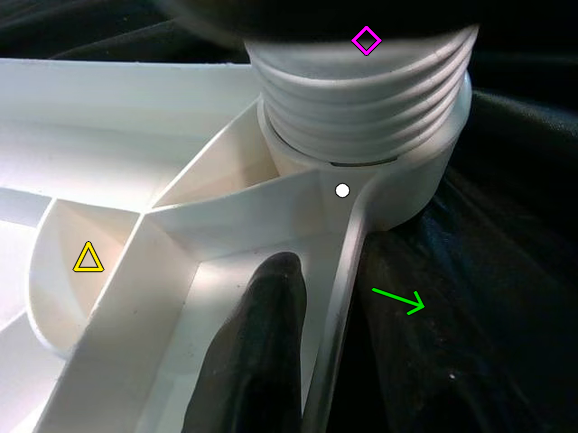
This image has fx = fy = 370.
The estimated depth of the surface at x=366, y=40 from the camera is 7.3cm.
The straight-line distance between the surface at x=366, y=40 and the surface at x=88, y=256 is 12.1cm.
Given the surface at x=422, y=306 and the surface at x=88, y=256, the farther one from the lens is the surface at x=88, y=256.
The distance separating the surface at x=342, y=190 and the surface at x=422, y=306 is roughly 4.7cm.
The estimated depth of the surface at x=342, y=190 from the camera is 10.4cm.
